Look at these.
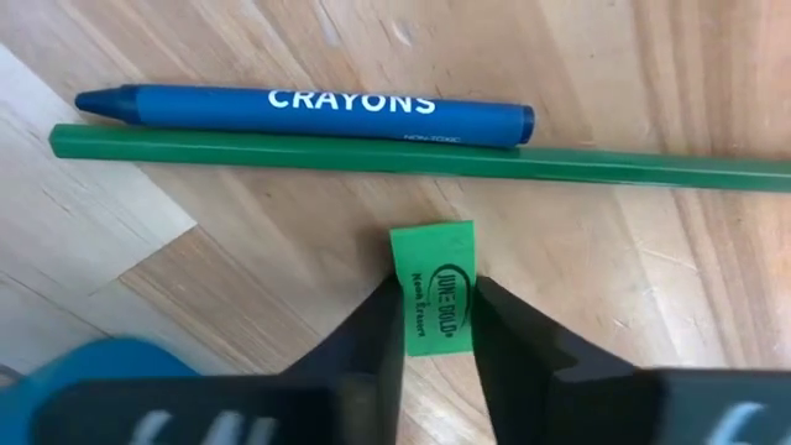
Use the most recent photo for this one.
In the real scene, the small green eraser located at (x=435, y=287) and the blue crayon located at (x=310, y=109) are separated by 48 millimeters, point to point.
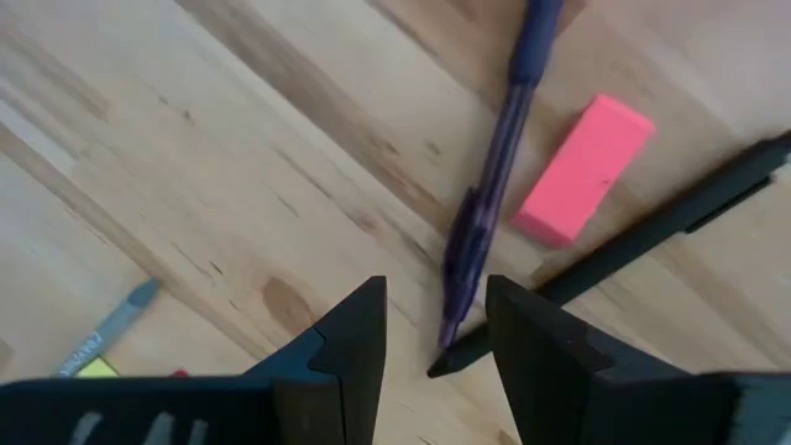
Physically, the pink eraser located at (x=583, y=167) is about 51 millimeters in length.
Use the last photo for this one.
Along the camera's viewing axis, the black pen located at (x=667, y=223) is 131 millimeters out.
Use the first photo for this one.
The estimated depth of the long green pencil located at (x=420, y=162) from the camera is 80 millimeters.
